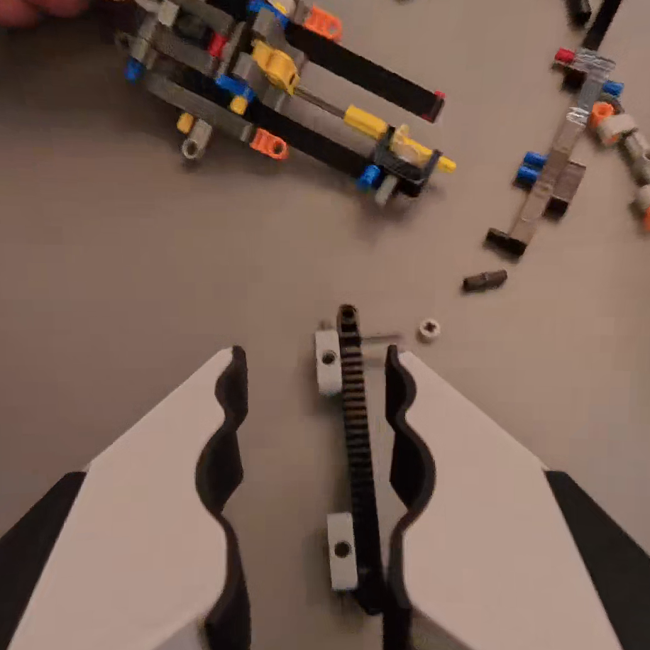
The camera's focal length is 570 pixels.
<question>nearer the camera? pixel [256, 130] or pixel [504, 380]</question>
<answer>Pixel [504, 380]</answer>
<question>How far into the scene is pixel [497, 631], counting from the camera?</question>
<answer>6.3 centimetres</answer>
<question>Which of pixel [277, 23] and pixel [487, 622] is the camera farther from?</question>
<answer>Pixel [277, 23]</answer>
<question>For this image, determine the depth of pixel [578, 475].</question>
<answer>19.0 centimetres</answer>
